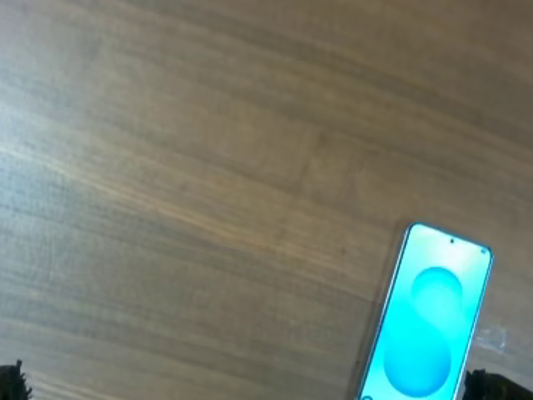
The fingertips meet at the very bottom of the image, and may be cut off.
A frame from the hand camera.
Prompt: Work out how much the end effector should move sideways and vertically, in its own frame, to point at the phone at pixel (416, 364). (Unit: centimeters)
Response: 11.5 centimeters to the right / 16.0 centimeters down.

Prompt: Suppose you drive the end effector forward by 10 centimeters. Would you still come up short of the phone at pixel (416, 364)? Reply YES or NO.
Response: YES.

